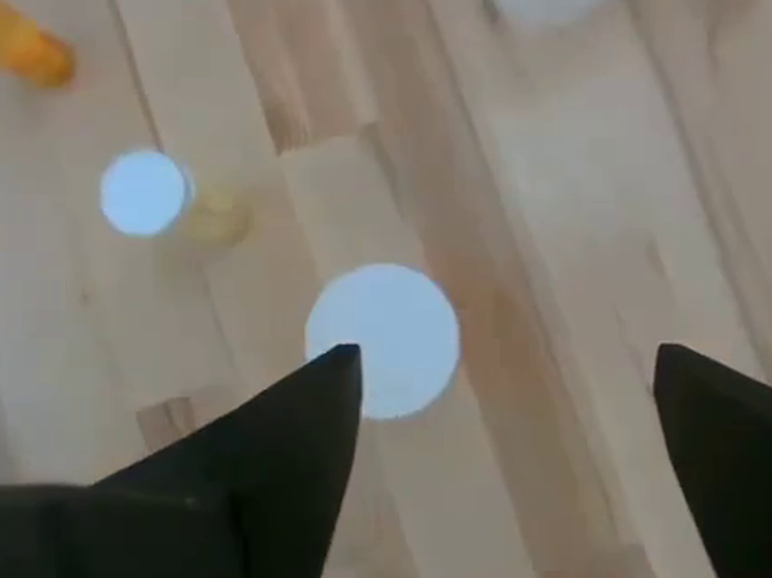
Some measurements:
**Question:** Of the gripper's right or left sides in the wrist camera view, which one has the pale yellow bottle at <154, 202>?
**Answer:** left

**Question:** Quick one: tapping the white cap at <383, 310> to move it farther from the pale yellow bottle at <154, 202>. right or left side, as seen in the image?
**Answer:** left

**Question:** Scanning this photo from top to bottom, which of the white cap at <383, 310> or the pale yellow bottle at <154, 202> do you reach last?
**Answer:** the white cap

